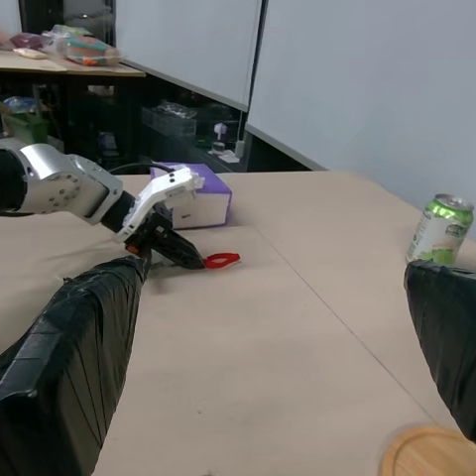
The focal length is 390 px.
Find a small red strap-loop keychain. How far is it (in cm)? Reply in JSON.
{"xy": [214, 262], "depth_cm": 49.8}
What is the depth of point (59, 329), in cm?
6.2
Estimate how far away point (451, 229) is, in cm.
52.1
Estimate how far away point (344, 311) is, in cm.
46.2
